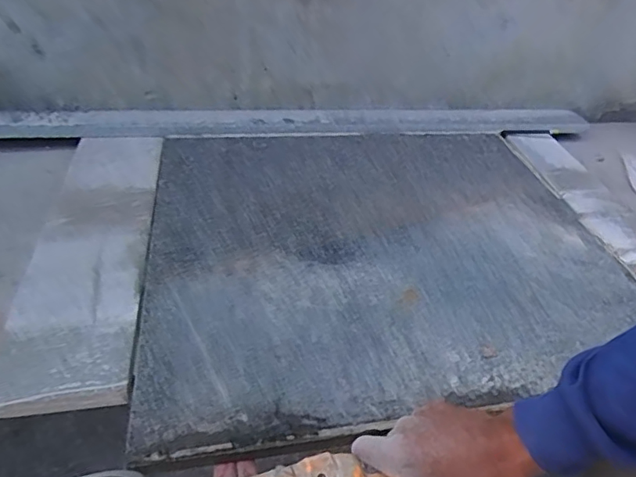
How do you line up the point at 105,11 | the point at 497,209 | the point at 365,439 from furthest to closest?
the point at 105,11, the point at 497,209, the point at 365,439

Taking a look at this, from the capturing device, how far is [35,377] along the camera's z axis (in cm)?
52.0

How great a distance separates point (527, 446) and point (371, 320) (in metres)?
0.234

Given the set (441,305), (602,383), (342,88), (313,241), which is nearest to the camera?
(602,383)

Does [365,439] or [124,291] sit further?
[124,291]

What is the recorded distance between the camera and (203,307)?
0.587m

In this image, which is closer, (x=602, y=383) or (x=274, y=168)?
(x=602, y=383)

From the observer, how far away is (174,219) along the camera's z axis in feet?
2.355

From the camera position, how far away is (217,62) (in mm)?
958

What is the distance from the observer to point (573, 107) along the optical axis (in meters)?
1.122

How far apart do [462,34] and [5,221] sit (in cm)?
81.7

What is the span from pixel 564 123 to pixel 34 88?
0.961m

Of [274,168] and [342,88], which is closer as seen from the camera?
[274,168]

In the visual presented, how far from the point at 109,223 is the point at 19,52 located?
0.380 meters

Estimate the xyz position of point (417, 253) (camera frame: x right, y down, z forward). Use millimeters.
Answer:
(129, 20, 693)

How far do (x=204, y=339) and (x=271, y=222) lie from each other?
0.719 feet

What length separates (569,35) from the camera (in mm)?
1042

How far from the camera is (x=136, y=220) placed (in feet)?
2.428

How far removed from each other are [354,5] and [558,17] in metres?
0.410

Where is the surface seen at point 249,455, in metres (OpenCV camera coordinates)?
(-0.058, 0.186, 0.466)

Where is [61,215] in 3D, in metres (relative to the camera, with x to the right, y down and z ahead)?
(-0.337, -0.030, 0.735)

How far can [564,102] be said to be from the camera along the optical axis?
1111mm

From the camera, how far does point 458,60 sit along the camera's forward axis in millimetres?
1026
